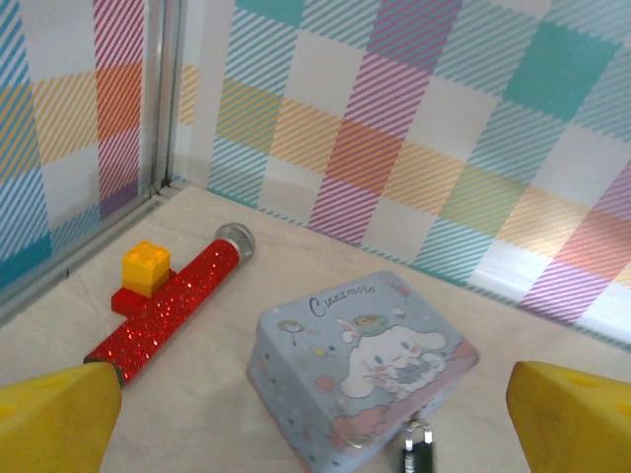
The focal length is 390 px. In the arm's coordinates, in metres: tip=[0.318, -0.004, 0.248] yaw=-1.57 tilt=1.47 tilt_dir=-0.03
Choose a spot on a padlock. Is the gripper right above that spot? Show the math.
Padlock: pixel (417, 455)
Where the gripper would land: below the image
Gap right in the image ≈ 0.147 m
Gap up in the image ≈ 0.108 m
Image right, in the arm's axes = (cos(yaw), sin(yaw)) = (cos(-1.57), sin(-1.57)) = (0.001, -1.000)
Image up, in the arm's axes = (-sin(yaw), cos(yaw)) = (1.000, 0.001)
Move = gap right × image right + gap up × image up = 0.147 × (0.001, -1.000) + 0.108 × (1.000, 0.001) = (0.108, -0.147) m
Goal = tip + move = (0.318, -0.004) + (0.108, -0.147) = (0.426, -0.151) m
Length of the move = √(0.108² + (-0.147)²) = 0.182 m
Lined up (within 0.02 m)? 0.182 ≥ 0.02, so no
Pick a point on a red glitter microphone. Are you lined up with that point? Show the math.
Red glitter microphone: pixel (134, 342)
Where the gripper would land: below the image
Gap right in the image ≈ -0.093 m
Gap up in the image ≈ 0.161 m
Image right, in the arm's axes = (cos(yaw), sin(yaw)) = (cos(-1.57), sin(-1.57)) = (0.001, -1.000)
Image up, in the arm's axes = (-sin(yaw), cos(yaw)) = (1.000, 0.001)
Move = gap right × image right + gap up × image up = -0.093 × (0.001, -1.000) + 0.161 × (1.000, 0.001) = (0.161, 0.093) m
Goal = tip + move = (0.318, -0.004) + (0.161, 0.093) = (0.479, 0.089) m
Length of the move = √(0.161² + 0.093²) = 0.186 m
Lined up (within 0.02 m)? 0.186 ≥ 0.02, so no
